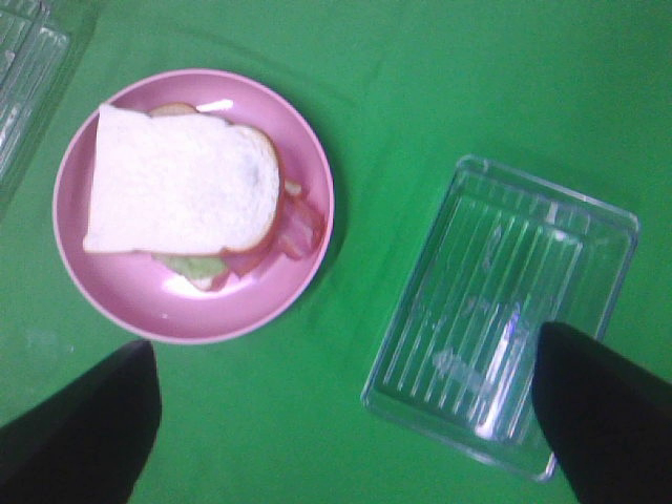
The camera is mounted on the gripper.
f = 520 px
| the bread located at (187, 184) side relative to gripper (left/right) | left |
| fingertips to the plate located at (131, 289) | 32 centimetres |
